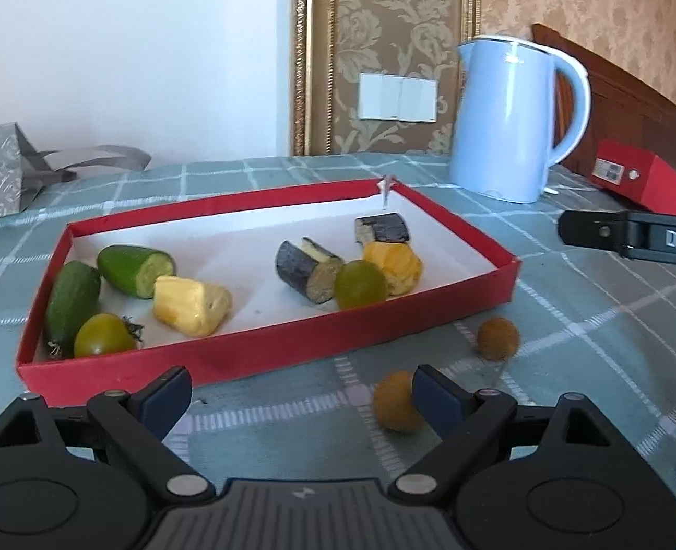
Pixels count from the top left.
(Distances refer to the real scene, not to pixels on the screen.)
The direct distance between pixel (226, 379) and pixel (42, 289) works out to 13 cm.
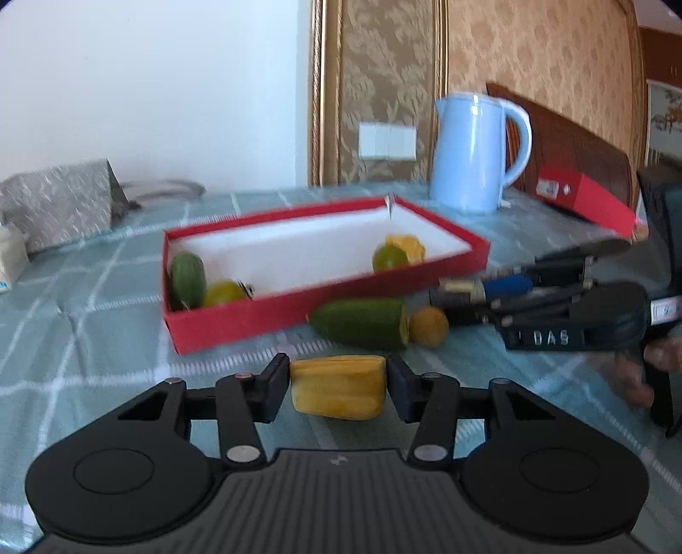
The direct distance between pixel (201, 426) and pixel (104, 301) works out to 19 cm.
